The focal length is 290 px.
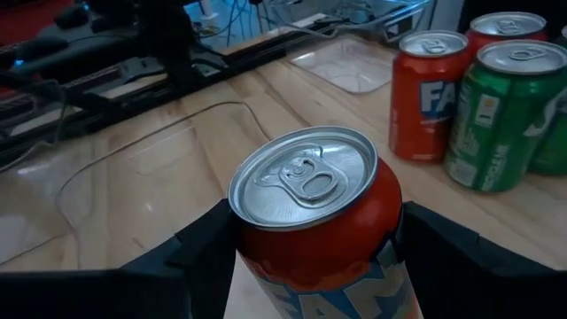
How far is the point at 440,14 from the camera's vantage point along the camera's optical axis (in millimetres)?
411

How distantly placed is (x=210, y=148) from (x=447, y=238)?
37.0 centimetres

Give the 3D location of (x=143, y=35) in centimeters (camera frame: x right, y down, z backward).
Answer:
(-23.7, -20.6, -47.0)

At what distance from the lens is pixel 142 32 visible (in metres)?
0.468

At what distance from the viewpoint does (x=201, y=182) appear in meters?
0.356

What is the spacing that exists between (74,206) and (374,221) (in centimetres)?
41.8

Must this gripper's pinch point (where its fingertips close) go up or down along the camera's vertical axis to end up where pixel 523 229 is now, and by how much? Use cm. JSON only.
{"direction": "down", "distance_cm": 3.9}

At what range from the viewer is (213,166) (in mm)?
376

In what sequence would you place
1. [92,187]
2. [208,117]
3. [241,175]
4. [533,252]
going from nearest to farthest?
[241,175] < [533,252] < [92,187] < [208,117]

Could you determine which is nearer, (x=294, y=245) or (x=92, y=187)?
(x=294, y=245)

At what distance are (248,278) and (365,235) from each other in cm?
19.6

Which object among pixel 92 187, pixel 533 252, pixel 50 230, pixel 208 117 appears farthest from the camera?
pixel 208 117

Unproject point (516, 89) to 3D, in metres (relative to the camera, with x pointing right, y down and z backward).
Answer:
(0.162, -0.049, -0.201)

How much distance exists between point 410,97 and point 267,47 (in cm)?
43.4

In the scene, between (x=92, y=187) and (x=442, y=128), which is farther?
(x=92, y=187)

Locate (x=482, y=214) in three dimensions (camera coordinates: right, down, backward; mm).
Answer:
(173, 49, -252)

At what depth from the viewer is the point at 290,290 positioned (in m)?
0.087

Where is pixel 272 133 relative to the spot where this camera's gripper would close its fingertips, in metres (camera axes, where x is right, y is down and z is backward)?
(-0.031, -0.056, -0.295)

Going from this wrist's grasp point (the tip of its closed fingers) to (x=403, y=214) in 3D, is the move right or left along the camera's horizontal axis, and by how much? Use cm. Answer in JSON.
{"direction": "right", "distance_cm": 2.7}

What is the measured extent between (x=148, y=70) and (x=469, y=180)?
0.661 meters

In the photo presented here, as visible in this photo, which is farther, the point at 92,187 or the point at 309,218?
the point at 92,187

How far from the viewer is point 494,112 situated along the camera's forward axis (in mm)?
214

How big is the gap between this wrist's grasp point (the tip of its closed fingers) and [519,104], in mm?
193

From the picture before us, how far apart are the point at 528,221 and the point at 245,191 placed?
263 mm

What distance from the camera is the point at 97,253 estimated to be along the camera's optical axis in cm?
30.4

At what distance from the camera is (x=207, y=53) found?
22.68 inches

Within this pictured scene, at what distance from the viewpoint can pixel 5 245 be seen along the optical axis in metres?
0.342
